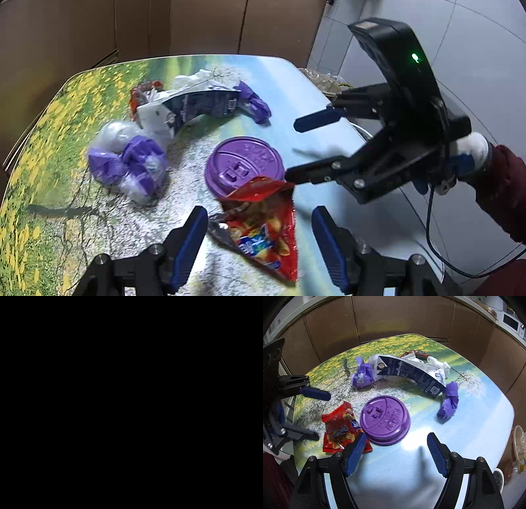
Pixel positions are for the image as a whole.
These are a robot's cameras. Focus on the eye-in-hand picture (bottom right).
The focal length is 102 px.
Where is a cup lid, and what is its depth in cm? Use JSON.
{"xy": [385, 420], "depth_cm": 14.7}
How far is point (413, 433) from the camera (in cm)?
15.4
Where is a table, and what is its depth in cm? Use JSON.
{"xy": [476, 443], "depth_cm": 13.4}
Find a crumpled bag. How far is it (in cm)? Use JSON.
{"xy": [362, 374], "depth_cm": 18.3}
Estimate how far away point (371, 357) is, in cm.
23.5
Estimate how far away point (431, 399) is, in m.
0.189
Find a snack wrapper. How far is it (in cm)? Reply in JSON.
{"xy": [340, 427], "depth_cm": 12.2}
